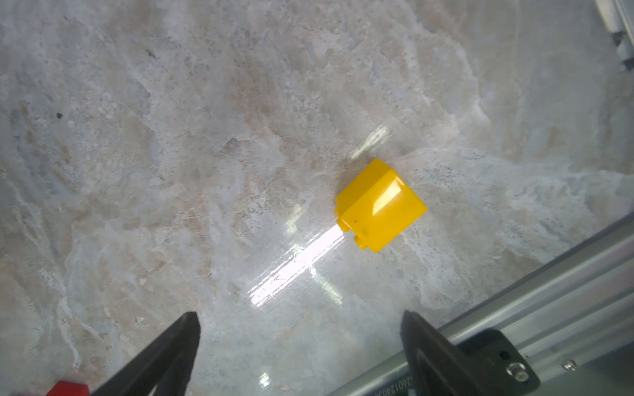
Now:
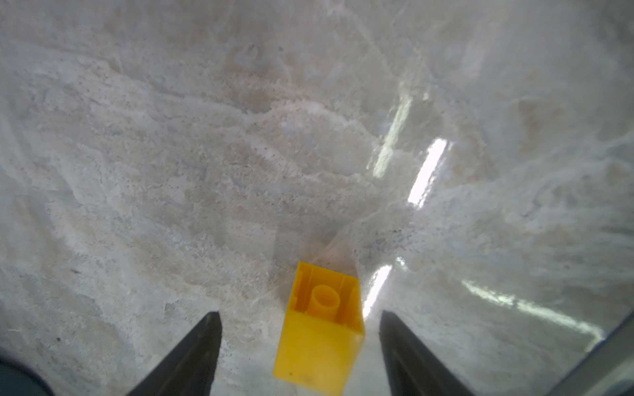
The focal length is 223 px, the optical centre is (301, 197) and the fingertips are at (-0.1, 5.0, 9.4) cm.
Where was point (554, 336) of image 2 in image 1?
[482, 279]
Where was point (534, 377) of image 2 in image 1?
[457, 303]
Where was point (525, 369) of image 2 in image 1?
[456, 296]
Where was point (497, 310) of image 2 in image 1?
[466, 250]
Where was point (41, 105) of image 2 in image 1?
out of view
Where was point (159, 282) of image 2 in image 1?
[242, 114]
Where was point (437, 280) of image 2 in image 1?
[449, 215]
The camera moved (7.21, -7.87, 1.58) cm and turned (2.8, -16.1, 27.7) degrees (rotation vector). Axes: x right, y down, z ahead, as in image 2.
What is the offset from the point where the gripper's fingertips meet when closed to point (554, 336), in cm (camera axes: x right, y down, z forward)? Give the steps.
Match in image 1: (482, 279)
Lens distortion: small
Corrected for the turn = (482, 279) rotated by (-2.8, 16.1, -27.7) degrees = (656, 174)
Parallax in y = 174 - 336 = -162 px
Pixels from centre = 174 - 197 = -23 px
Depth = (focal length × move down - pixels from centre × move ahead) / parallax = (223 × (-7.87) - (-23) × 1.58) / (-162) = (-1755.01 - (-36.34)) / (-162) = -1718.67 / (-162) = 10.6 cm
Right of the camera ≈ 12.1 cm
Down from the camera ≈ 6.2 cm
Offset = (right, down, depth) - fingertips = (12.1, 6.2, 10.6) - (-0.1, 5.0, 9.4) = (12.2, 1.2, 1.2) cm
Between the fingers? no
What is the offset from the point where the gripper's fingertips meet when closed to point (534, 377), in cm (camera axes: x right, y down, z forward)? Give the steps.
Match in image 1: (457, 303)
Lens distortion: small
Corrected for the turn = (457, 303) rotated by (-2.8, 16.1, -27.7) degrees = (633, 220)
Parallax in y = 220 - 377 = -157 px
Pixels from centre = 220 - 197 = 23 px
Depth = (focal length × move down - pixels from centre × move ahead) / parallax = (223 × (-7.87) - 23 × 1.58) / (-157) = (-1755.01 - 36.34) / (-157) = -1791.35 / (-157) = 11.4 cm
Right of the camera ≈ 12.0 cm
Down from the camera ≈ 8.6 cm
Offset = (right, down, depth) - fingertips = (12.0, 8.6, 11.4) - (-0.1, 5.0, 9.4) = (12.1, 3.6, 2.0) cm
Between the fingers? no
